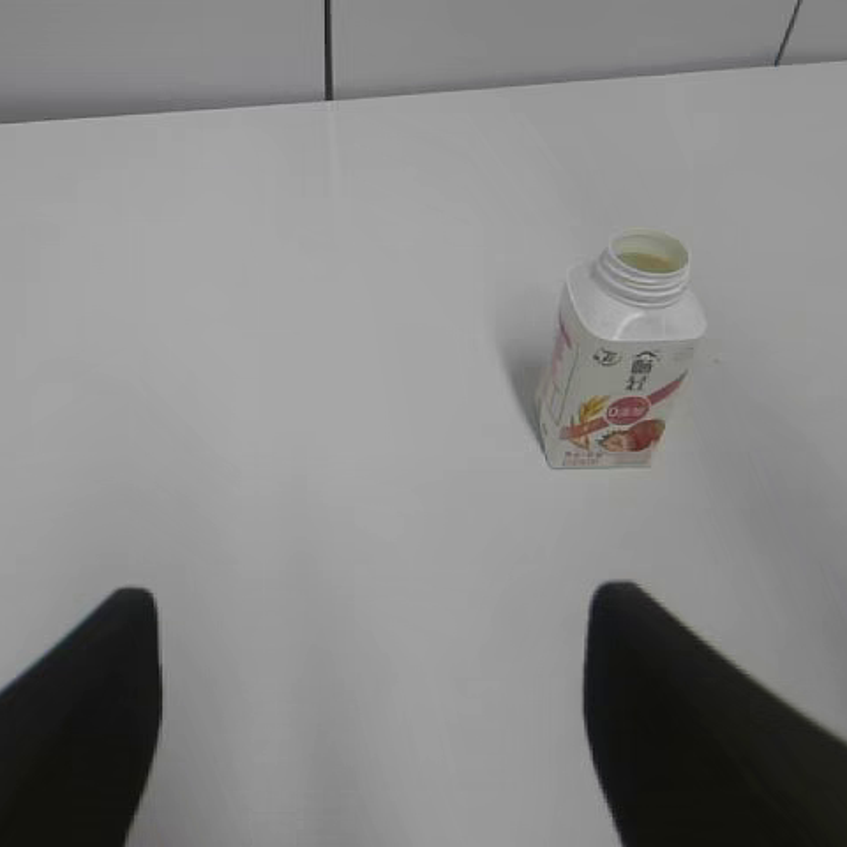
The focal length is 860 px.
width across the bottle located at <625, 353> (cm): 6.0
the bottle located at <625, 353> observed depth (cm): 36.7
